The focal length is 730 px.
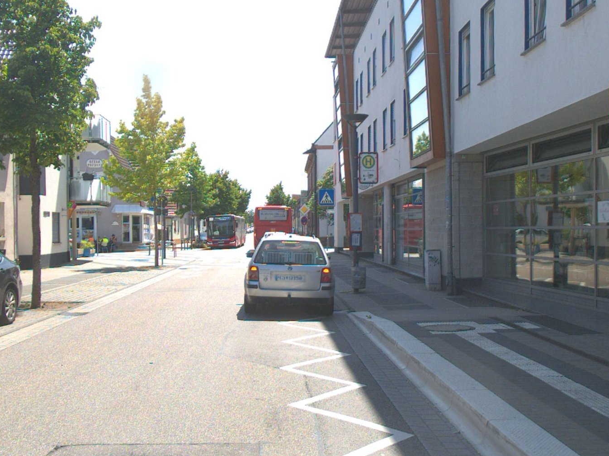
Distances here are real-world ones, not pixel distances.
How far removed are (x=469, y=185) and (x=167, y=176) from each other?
1837 centimetres

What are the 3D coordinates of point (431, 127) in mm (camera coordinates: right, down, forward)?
(3039, -2285, 17576)

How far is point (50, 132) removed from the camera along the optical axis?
16.4 metres

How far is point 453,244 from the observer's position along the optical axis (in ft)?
56.8

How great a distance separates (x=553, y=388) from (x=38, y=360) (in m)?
5.89

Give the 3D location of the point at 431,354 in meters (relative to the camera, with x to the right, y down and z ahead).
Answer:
(1.42, 1.35, 8.19)

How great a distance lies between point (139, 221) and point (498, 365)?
53.3 meters

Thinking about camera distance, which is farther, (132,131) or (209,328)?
(132,131)

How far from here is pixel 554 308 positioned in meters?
12.3

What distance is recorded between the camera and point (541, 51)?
11801mm

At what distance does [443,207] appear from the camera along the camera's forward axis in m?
18.5

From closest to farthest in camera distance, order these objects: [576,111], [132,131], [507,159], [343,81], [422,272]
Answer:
[576,111]
[507,159]
[422,272]
[132,131]
[343,81]

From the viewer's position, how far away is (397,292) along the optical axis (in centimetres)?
1789

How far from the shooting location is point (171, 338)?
10464 mm

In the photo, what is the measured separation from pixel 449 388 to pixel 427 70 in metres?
11.9

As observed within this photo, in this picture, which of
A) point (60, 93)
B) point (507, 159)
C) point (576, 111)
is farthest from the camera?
point (507, 159)

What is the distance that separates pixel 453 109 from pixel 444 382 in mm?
11384

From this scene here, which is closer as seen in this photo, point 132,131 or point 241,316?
point 241,316

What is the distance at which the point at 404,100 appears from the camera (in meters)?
23.8

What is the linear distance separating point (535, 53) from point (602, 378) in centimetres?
672

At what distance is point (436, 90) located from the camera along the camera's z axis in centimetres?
1742

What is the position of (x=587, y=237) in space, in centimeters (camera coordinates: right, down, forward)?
(513, 17, 1336)

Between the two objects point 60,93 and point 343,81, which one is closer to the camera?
point 60,93
